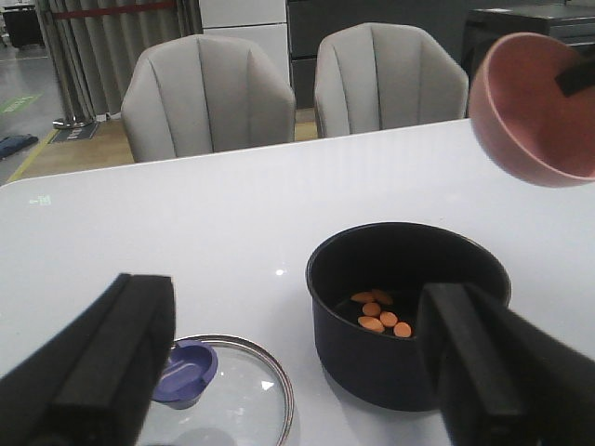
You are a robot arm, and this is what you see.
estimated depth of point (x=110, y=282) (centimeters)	55.8
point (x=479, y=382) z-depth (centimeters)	8.0
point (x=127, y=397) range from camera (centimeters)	7.7
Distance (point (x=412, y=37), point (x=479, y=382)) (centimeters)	146.0
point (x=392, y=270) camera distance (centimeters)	48.8
